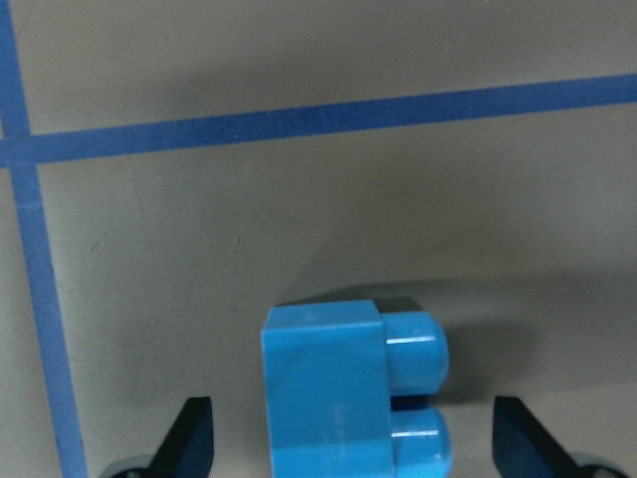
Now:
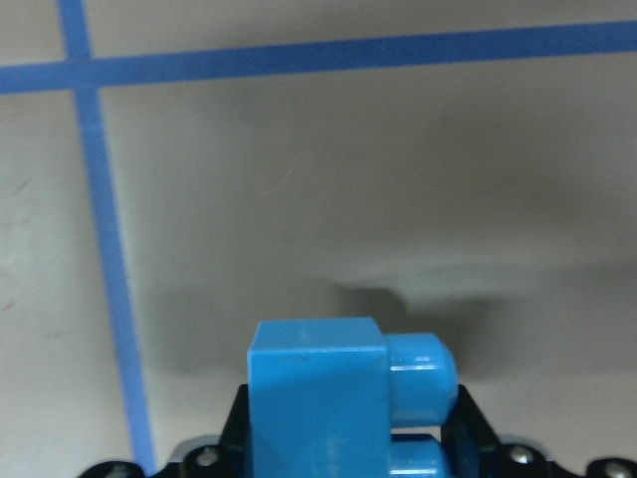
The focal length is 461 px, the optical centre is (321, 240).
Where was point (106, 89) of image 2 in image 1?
[45, 165]
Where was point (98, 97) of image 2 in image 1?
[35, 174]
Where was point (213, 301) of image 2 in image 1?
[162, 379]
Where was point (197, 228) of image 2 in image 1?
[142, 303]
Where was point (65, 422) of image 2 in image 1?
out of view
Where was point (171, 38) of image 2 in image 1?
[111, 113]
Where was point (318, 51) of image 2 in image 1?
[260, 120]
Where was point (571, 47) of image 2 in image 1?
[503, 107]
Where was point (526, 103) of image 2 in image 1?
[465, 161]
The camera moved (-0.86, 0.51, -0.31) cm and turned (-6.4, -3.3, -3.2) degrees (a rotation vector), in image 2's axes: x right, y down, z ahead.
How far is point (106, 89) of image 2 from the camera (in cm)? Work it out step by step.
Same point in image 1: (45, 165)
Lens distortion: small
With the camera's turn undone = (45, 165) rotated by (6.4, 3.3, 3.2) degrees = (79, 100)
Parallax in x = 79 - 106 = -27 px
Pixels from centre = 79 - 321 = -242 px
Depth = (focal length × move right - pixels from centre × move ahead) / parallax = (461 × (-0.86) - (-242) × (-0.31)) / (-27) = (-396.46 - 75.02) / (-27) = -471.48 / (-27) = 17.5 cm
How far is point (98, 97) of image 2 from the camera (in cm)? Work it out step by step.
Same point in image 1: (35, 174)
Lens distortion: small
With the camera's turn undone = (35, 174) rotated by (6.4, 3.3, 3.2) degrees = (70, 108)
Parallax in x = 70 - 98 = -28 px
Pixels from centre = 70 - 321 = -251 px
Depth = (focal length × move right - pixels from centre × move ahead) / parallax = (461 × (-0.86) - (-251) × (-0.31)) / (-28) = (-396.46 - 77.81) / (-28) = -474.27 / (-28) = 16.9 cm
